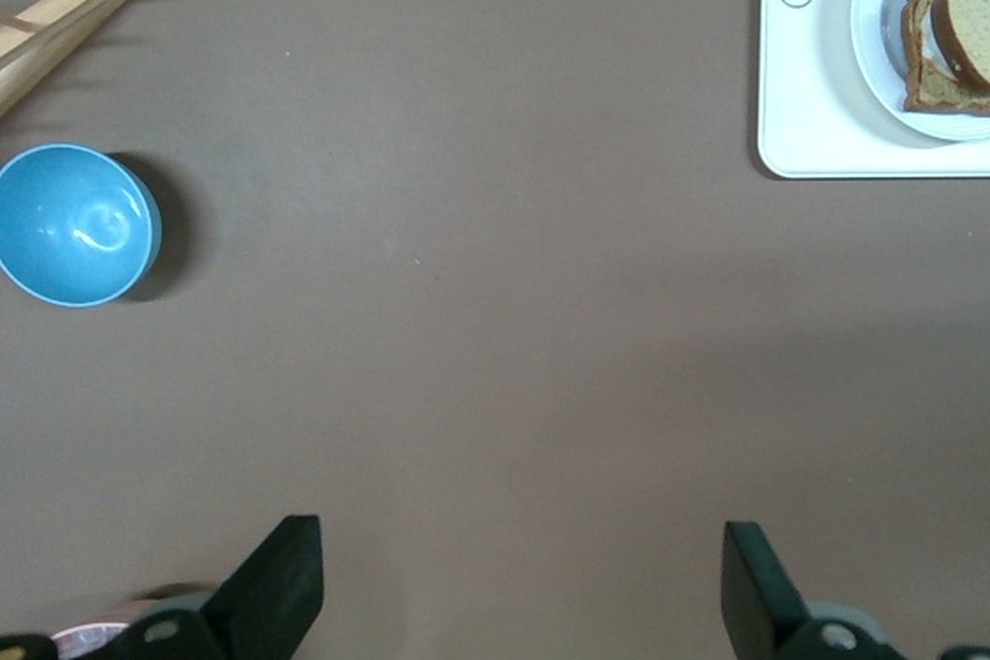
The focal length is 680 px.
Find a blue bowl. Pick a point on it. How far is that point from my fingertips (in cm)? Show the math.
Where the fingertips would meet: pixel (524, 557), depth: about 16.4 cm
Blue bowl: pixel (79, 218), depth: about 59.4 cm
Ahead = object depth - fingertip depth = 59.4 - 16.4 = 43.0 cm
Right of the fingertips: about -41.9 cm
Down from the fingertips: about -13.5 cm
Distance = sqrt(ahead^2 + right^2 + down^2) = sqrt(43.0^2 + (-41.9)^2 + (-13.5)^2) = 61.5 cm
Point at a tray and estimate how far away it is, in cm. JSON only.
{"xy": [825, 127], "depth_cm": 63.4}
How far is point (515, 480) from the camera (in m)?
0.667
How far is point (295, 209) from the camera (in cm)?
61.9
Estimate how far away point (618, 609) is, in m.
0.693
